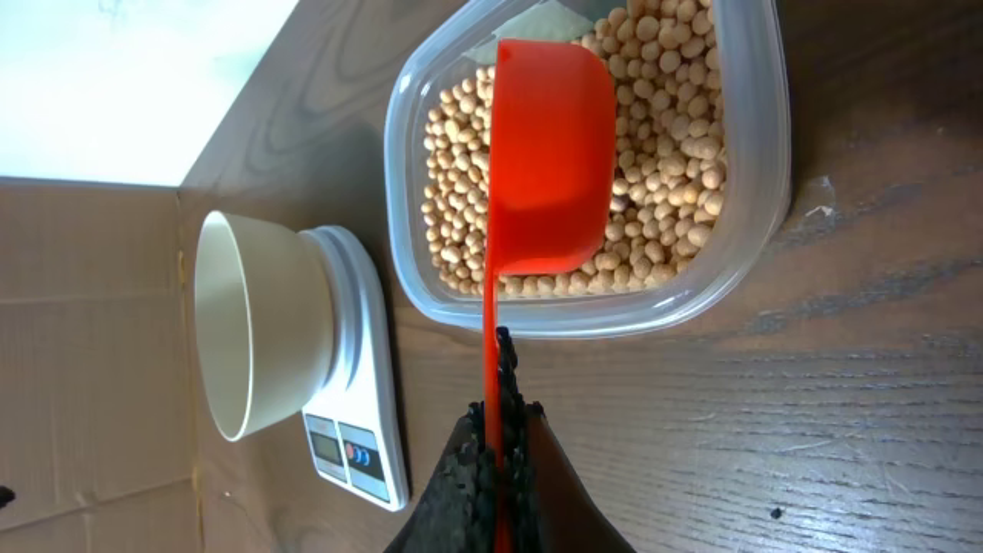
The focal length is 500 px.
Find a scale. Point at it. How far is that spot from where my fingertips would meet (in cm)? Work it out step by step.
Where the fingertips would meet: at (485, 456), depth ≈ 9.5 cm
Scale: at (349, 412), depth ≈ 38.8 cm
Forward = object depth - fingertip depth = 38.8 - 9.5 = 29.3 cm
Right of the fingertips ≈ -10.7 cm
Down from the fingertips ≈ 7.3 cm
Distance = √(forward² + right² + down²) = √(29.3² + (-10.7)² + 7.3²) = 32.0 cm
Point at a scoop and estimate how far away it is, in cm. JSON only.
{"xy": [550, 163], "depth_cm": 11.0}
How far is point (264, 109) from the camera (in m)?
0.585
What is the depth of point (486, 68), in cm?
20.3
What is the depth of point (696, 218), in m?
0.144
